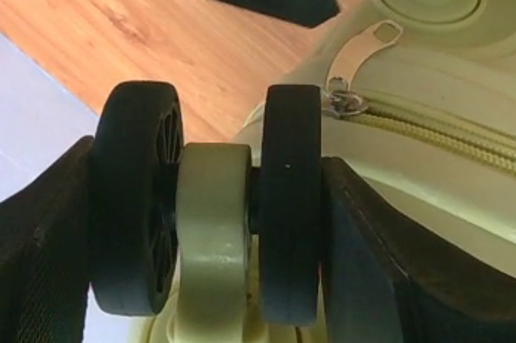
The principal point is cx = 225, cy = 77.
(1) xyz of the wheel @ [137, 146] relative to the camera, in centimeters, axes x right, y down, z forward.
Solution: -1.7, 1.3, 12.2
